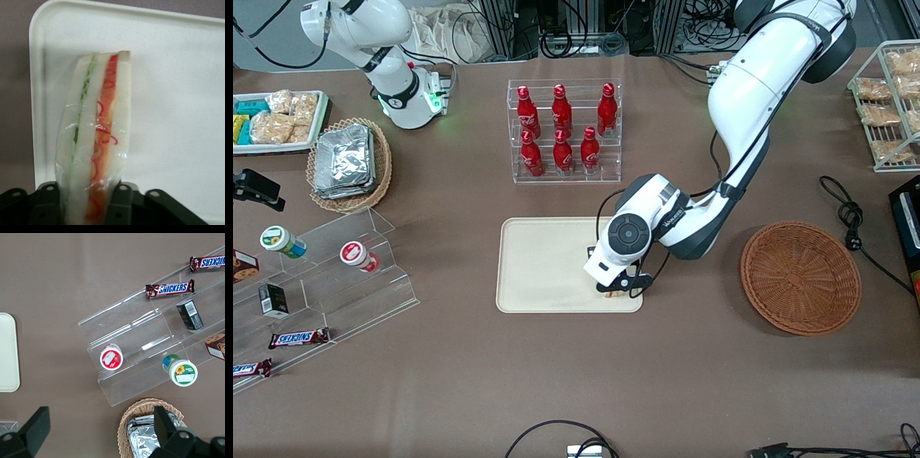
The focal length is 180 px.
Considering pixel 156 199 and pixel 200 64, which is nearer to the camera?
pixel 156 199

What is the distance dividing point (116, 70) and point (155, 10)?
0.240 feet

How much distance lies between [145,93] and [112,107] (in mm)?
76

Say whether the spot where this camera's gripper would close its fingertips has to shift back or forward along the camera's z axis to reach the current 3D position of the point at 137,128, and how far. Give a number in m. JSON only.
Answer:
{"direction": "forward", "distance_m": 0.052}

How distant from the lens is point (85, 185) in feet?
0.369

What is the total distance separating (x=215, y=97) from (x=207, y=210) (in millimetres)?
174

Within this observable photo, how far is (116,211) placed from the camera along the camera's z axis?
3.49 inches

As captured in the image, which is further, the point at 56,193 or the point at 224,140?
the point at 224,140

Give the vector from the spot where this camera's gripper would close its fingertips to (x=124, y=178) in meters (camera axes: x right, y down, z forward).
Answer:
(0.033, 0.033, 0.079)

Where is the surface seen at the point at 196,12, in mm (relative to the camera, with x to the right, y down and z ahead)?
(77, -92, 171)

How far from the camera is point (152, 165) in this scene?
23.5 cm

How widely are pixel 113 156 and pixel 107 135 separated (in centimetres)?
1.5

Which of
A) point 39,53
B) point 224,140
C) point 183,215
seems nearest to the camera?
point 183,215

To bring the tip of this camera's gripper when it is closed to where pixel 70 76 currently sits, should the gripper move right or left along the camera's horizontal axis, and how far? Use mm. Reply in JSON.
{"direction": "left", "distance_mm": 25}

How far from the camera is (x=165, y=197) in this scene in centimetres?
10.7

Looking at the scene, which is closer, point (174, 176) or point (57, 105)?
point (57, 105)

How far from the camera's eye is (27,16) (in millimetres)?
168

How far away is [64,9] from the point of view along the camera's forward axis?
16.4 cm

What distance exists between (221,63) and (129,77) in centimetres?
10.3

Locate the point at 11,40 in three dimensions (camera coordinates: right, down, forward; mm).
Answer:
(-100, -70, 175)

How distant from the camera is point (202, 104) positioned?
0.205 meters

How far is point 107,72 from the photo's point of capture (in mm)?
146

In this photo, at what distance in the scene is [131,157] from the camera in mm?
229

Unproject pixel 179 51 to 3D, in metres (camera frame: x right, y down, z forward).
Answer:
(0.067, -0.061, 0.183)

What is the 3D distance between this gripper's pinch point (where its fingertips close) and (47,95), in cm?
9.5

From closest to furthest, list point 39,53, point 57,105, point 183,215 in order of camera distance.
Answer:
point 183,215 < point 39,53 < point 57,105
